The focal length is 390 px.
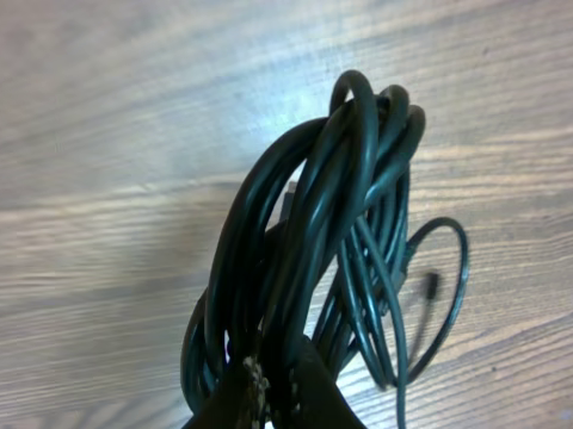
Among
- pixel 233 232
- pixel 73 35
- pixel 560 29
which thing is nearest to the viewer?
pixel 233 232

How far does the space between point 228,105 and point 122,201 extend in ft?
0.35

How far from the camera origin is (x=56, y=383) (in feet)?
0.96

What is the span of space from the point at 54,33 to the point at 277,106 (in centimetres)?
16.7

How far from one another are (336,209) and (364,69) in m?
0.25

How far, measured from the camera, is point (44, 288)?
0.941 feet

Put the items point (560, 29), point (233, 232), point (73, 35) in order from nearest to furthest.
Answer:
1. point (233, 232)
2. point (73, 35)
3. point (560, 29)

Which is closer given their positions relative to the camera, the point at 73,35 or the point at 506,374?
the point at 73,35

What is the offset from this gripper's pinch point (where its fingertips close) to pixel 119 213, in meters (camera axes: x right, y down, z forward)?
(-0.123, -0.034, 0.194)

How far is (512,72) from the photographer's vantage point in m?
0.32

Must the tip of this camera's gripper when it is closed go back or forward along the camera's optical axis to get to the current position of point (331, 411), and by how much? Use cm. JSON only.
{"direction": "back", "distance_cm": 3.7}

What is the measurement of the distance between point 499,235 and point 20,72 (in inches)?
15.44

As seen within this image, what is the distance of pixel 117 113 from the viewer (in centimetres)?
28.3

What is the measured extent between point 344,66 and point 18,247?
280mm

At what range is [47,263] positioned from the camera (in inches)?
11.25

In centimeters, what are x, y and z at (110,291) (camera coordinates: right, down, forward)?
(-13.4, 5.8, 29.3)

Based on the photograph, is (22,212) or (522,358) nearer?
(22,212)

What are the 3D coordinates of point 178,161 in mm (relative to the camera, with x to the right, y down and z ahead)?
(-81, -40, 291)

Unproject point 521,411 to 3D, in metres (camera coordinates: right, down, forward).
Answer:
(0.211, 0.178, 0.346)

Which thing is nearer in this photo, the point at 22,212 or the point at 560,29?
the point at 22,212

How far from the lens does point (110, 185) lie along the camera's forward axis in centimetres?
28.6

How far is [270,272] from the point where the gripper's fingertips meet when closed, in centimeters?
2.0

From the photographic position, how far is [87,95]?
0.28 meters

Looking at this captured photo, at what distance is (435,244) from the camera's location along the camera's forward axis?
32.2cm

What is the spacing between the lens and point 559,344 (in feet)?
1.13

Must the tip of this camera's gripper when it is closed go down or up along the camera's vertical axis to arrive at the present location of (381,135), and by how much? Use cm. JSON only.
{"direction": "up", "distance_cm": 5.3}

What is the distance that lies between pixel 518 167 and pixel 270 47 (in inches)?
8.96
